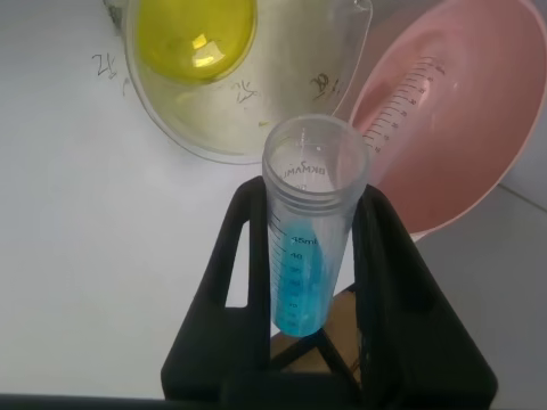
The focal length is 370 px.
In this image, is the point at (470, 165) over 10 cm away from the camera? yes
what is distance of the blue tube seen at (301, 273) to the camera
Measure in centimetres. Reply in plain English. Relative to the camera, the blue tube seen at (301, 273) sits at a depth of 13.4 cm.
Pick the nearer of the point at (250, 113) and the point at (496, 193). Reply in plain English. Between the point at (250, 113) and the point at (496, 193), the one closer to the camera is the point at (250, 113).
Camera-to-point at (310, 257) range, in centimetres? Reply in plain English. Seen from the camera, the point at (310, 257) lies at a depth of 12.7 cm.
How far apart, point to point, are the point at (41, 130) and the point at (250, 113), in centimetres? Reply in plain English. Measured in 3D, the distance from the point at (41, 130) to the point at (250, 113) is 12.0 cm.
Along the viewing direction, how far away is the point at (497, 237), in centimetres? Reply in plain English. The point at (497, 237) appears at a camera distance of 40.7 cm.
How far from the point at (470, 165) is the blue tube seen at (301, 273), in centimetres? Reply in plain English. The point at (470, 165) lies at a distance from the blue tube seen at (301, 273) of about 19.7 cm.
